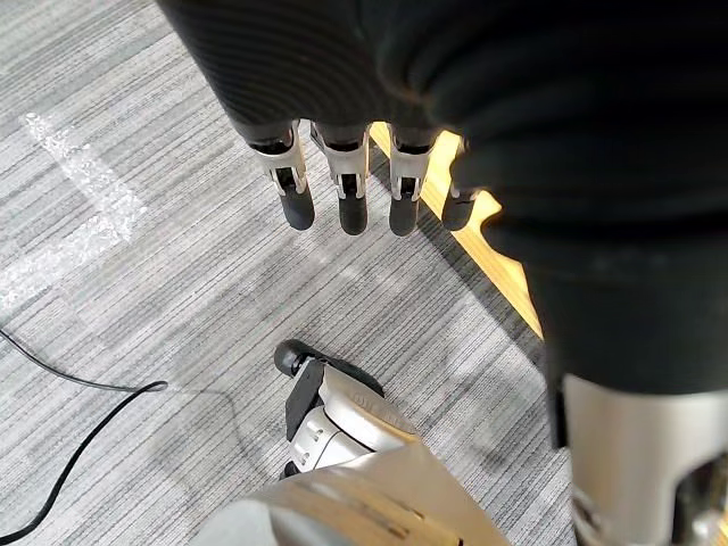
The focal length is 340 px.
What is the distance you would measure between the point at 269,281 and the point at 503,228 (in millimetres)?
547

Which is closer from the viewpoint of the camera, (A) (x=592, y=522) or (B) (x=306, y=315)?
(A) (x=592, y=522)

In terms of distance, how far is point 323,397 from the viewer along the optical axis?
0.315m

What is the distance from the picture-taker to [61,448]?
0.509 m

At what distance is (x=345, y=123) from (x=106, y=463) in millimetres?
654

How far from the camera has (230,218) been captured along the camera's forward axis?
0.582 m

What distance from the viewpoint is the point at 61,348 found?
0.529 m

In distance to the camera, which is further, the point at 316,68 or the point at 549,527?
the point at 549,527

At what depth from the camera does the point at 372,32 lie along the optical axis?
0.056 meters

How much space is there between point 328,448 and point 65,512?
0.509 meters

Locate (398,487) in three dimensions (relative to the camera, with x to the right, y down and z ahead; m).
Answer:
(0.013, 0.107, 0.181)

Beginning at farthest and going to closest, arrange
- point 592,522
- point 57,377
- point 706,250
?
1. point 57,377
2. point 592,522
3. point 706,250

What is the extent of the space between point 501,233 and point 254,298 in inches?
21.68

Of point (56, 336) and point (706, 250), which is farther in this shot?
point (56, 336)

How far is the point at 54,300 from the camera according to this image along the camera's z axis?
53.6cm

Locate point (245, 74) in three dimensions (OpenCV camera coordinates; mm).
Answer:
(-26, -43, 71)

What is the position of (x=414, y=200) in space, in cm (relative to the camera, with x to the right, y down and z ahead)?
(2.0, -4.1, 17.0)

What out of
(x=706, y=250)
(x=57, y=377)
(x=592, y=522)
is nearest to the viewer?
(x=706, y=250)

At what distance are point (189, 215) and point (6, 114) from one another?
13.88 inches

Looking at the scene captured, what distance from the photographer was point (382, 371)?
0.564 metres

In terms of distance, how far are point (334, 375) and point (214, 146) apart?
1.567 ft

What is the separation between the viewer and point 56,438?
0.510m

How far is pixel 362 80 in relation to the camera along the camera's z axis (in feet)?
0.233
